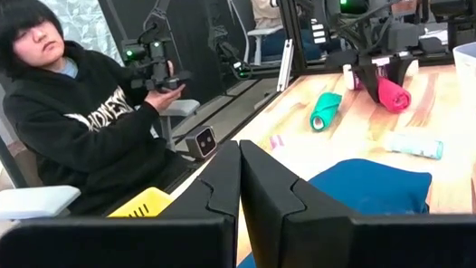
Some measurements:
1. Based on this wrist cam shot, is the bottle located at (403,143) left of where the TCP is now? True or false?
False
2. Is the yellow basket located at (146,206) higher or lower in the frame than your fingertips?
The yellow basket located at (146,206) is lower in the frame.
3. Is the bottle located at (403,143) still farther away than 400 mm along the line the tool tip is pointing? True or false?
False
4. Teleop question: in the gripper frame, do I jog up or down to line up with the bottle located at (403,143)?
Move down.
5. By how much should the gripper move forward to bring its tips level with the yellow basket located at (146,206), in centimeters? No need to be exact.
20 cm in the pointing direction.
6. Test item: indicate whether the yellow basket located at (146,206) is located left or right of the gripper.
Left, I think.
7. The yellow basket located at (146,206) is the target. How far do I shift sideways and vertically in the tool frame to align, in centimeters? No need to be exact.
It's 10 cm left and 19 cm down.
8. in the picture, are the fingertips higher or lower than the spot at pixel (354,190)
In the picture, the fingertips appear higher than the spot at pixel (354,190).
